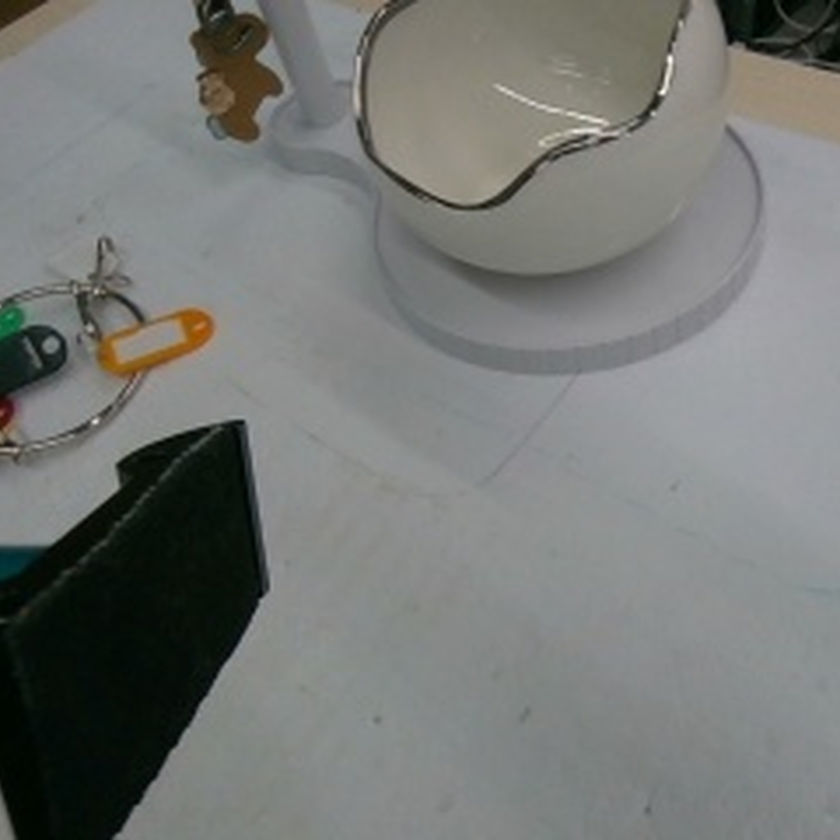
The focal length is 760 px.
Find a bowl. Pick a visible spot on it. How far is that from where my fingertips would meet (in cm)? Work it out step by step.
Where the fingertips would meet: pixel (598, 463), depth ≈ 11.2 cm
Bowl: pixel (540, 103), depth ≈ 32.2 cm
Forward = object depth - fingertip depth = 32.2 - 11.2 = 21.0 cm
Right of the fingertips ≈ -0.8 cm
Down from the fingertips ≈ -14.1 cm
Total distance = √(forward² + right² + down²) = √(21.0² + (-0.8)² + (-14.1)²) = 25.3 cm
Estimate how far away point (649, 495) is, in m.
0.258
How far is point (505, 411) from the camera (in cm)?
28.4
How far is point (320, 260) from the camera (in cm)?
34.3
